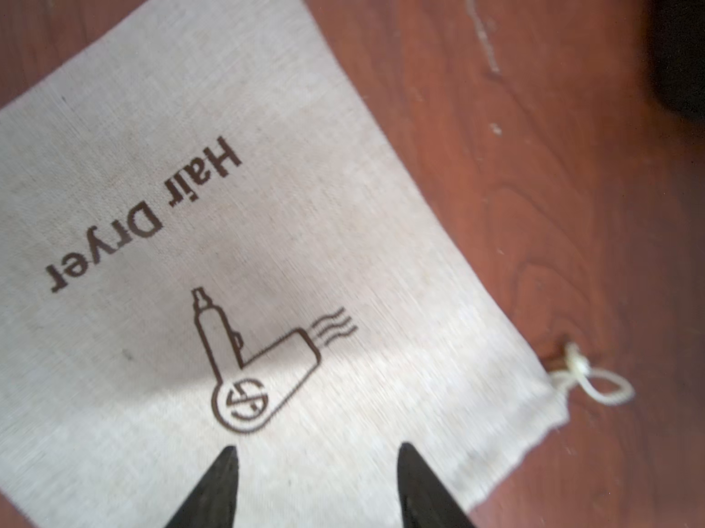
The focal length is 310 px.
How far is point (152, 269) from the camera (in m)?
0.130
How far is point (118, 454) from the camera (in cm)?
13.1
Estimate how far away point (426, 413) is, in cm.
14.9
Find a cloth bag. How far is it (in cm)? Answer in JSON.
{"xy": [174, 212], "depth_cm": 13.1}
